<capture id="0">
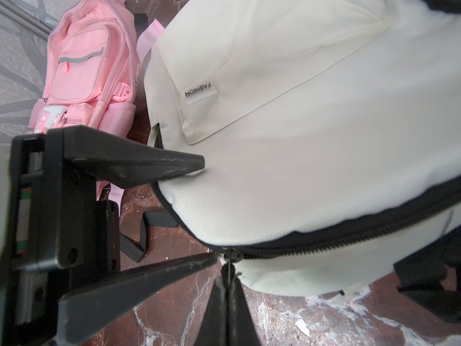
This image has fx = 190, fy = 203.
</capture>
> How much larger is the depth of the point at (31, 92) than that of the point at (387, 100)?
42.3 centimeters
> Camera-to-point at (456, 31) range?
14.6 centimeters
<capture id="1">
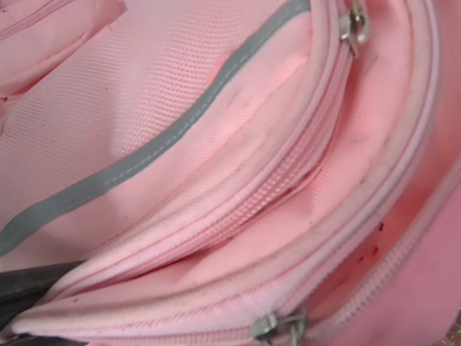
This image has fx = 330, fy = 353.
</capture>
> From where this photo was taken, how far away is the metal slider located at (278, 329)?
7.6 centimeters
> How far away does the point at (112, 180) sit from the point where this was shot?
14.7 centimeters
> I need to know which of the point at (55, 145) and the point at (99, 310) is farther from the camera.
The point at (55, 145)
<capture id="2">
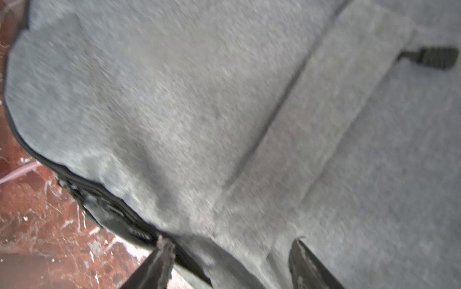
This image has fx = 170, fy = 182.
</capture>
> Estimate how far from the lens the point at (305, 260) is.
7.5 centimeters
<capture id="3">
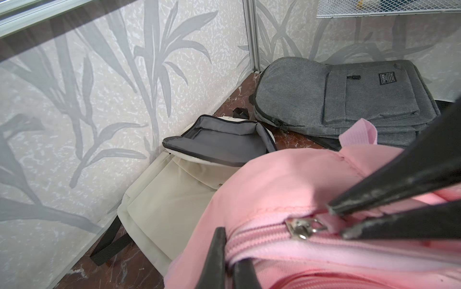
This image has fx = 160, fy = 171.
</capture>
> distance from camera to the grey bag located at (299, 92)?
51.8 centimeters
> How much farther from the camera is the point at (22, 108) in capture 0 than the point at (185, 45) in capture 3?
7.4 centimeters
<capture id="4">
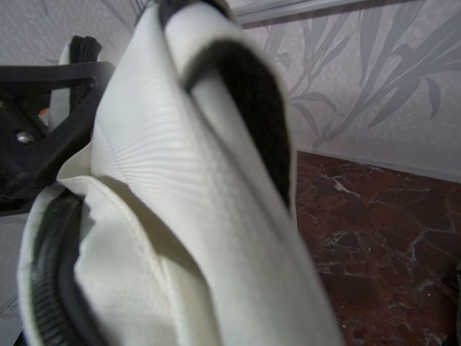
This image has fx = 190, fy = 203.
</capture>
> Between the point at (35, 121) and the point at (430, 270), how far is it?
60.4 centimeters
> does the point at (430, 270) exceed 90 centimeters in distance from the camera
No
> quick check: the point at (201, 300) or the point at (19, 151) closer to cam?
The point at (201, 300)
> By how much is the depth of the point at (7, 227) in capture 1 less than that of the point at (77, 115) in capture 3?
16.4 centimeters
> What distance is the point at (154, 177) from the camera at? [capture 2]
14.1 centimeters
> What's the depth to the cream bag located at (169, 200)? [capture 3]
39.0 centimeters
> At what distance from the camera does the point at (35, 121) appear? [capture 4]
11.7 centimeters
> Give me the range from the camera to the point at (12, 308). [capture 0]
8.3 centimeters
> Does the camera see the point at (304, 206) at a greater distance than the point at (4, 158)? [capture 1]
No
